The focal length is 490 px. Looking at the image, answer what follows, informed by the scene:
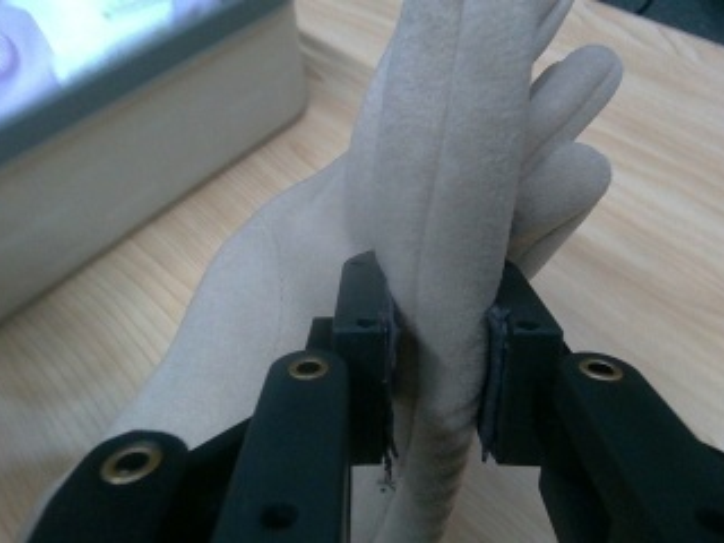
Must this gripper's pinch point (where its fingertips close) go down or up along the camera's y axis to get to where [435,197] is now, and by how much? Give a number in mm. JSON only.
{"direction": "up", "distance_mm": 19}

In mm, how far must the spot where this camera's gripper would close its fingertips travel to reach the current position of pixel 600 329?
137

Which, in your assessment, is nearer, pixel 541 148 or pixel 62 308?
pixel 541 148

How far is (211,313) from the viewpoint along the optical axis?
0.622ft

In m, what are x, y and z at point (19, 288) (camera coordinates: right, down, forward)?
(-0.162, 0.008, 0.236)

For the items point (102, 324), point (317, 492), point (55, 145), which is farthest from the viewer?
point (102, 324)

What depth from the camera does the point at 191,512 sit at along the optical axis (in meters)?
0.061

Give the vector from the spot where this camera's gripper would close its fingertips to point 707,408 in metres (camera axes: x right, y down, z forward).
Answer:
(0.124, 0.048, 0.077)

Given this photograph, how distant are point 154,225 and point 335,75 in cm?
15.5

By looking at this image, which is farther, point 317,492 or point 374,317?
point 374,317

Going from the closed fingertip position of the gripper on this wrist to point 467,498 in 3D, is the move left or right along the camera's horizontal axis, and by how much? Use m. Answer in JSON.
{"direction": "right", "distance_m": 0.027}

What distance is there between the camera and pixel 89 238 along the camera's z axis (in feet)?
0.815

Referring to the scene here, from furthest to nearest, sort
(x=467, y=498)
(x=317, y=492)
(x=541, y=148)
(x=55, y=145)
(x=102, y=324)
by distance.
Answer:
(x=102, y=324), (x=55, y=145), (x=467, y=498), (x=541, y=148), (x=317, y=492)

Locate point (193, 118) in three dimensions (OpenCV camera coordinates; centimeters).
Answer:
(-8.4, -7.7, 25.0)

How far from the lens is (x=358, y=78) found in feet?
1.076

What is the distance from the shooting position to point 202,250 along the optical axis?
0.846ft

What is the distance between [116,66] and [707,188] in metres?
0.287

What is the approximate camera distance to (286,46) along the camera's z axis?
265 millimetres

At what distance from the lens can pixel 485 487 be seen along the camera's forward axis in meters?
0.182

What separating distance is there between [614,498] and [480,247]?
41mm

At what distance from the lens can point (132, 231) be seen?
26.8 cm

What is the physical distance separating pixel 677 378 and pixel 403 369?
0.163 metres

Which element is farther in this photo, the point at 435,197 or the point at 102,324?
the point at 102,324

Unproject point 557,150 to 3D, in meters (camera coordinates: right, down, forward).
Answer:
(0.039, -0.024, 0.098)

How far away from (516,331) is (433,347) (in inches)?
0.65

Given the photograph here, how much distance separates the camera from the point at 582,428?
0.201 ft

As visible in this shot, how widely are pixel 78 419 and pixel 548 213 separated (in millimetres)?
209
